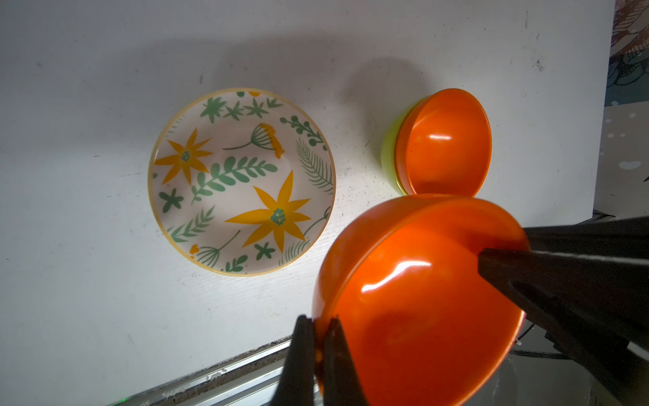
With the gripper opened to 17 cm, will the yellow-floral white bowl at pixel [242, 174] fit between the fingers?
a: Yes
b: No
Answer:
a
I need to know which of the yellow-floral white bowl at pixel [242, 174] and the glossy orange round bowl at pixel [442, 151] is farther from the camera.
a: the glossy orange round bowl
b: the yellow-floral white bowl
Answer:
a
